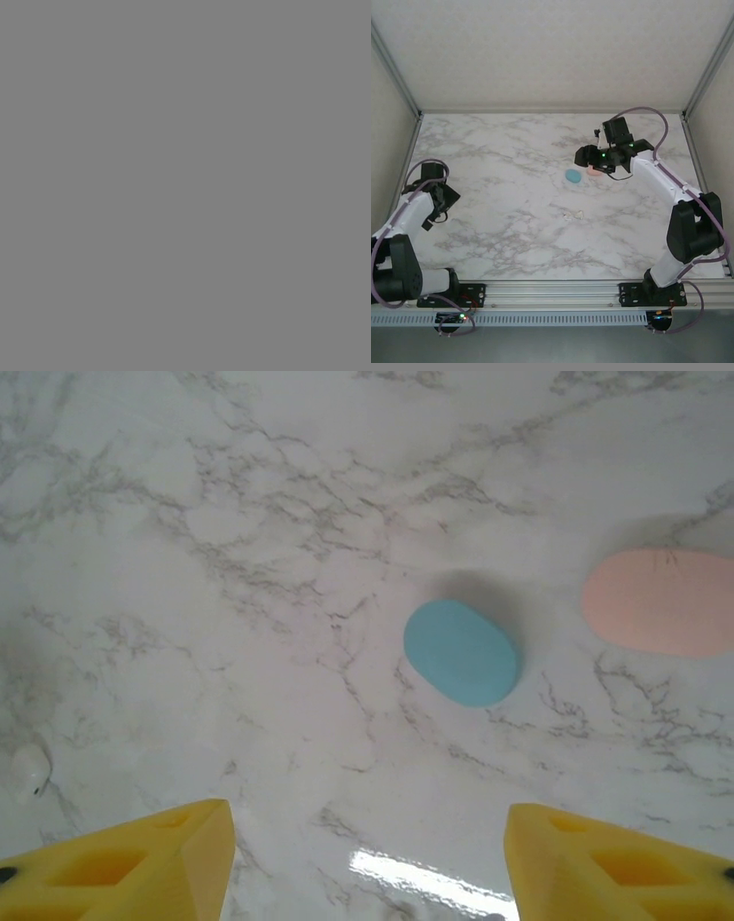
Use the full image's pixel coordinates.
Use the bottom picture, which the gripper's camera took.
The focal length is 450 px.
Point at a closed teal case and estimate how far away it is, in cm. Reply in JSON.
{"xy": [461, 652], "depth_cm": 21.1}
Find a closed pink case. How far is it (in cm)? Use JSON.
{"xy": [659, 600], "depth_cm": 17.1}
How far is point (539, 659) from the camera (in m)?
0.22
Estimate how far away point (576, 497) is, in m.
0.21
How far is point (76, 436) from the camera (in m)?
0.43
